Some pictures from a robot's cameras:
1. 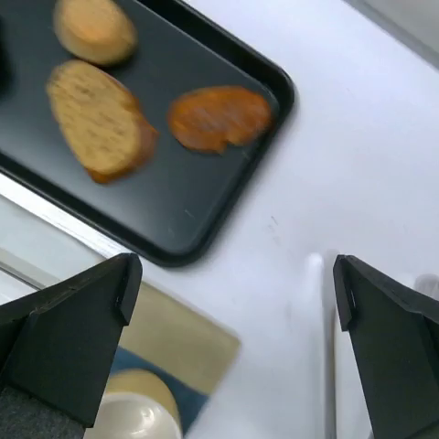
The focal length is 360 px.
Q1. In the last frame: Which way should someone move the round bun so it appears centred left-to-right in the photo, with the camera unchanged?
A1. right

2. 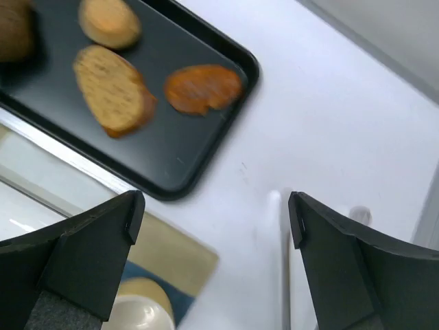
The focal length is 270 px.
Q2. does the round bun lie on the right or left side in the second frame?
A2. left

